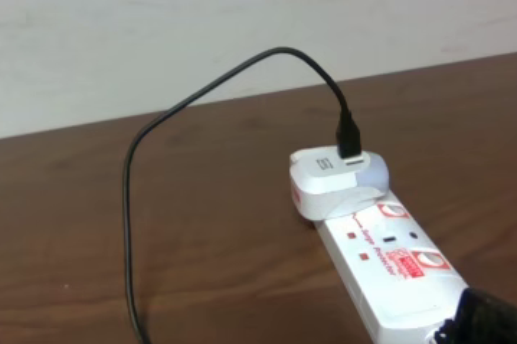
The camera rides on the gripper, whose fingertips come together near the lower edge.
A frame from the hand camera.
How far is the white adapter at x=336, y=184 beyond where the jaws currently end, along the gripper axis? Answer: Close to 22.5 cm.
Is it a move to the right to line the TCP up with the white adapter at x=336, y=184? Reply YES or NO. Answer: YES
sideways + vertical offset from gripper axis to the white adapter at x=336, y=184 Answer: It's 9.1 cm to the right and 7.5 cm down.
